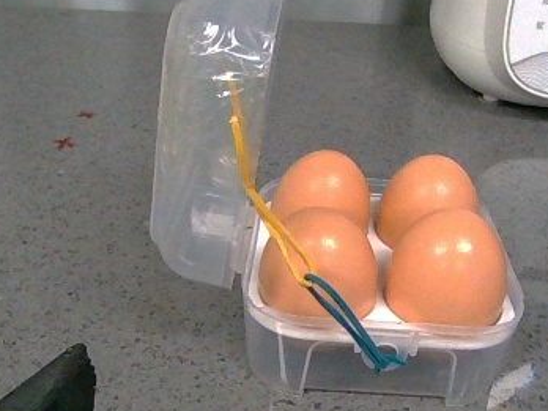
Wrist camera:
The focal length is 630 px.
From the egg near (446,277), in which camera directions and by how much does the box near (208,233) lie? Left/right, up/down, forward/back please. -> Left 7.8 centimeters, up 1.5 centimeters, back 1.0 centimeters
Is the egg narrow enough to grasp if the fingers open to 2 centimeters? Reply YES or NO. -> NO
